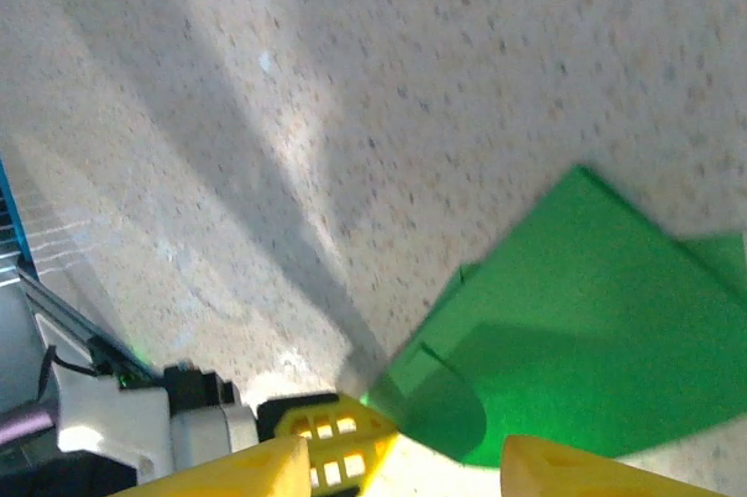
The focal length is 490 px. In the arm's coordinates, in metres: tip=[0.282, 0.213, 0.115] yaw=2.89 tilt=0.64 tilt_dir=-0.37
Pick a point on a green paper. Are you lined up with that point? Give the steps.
Green paper: pixel (602, 336)
Where the gripper would land if lowered straight down: (581, 284)
Gap right in the picture ≈ 0.010 m
Gap up in the picture ≈ -0.019 m
Picture right, in the arm's axes = (cos(yaw), sin(yaw)) = (cos(2.89), sin(2.89)) = (-0.969, 0.249)
Picture up, in the arm's axes = (-sin(yaw), cos(yaw)) = (-0.249, -0.969)
Move = gap right × picture right + gap up × picture up = 0.010 × (-0.969, 0.249) + (-0.019) × (-0.249, -0.969) = (-0.005, 0.021) m
Goal = tip + move = (0.282, 0.213) + (-0.005, 0.021) = (0.277, 0.234) m
Distance to move = √((-0.005)² + 0.021²) = 0.022 m
Lined up (within 0.02 m)? 0.022 ≥ 0.02, so no
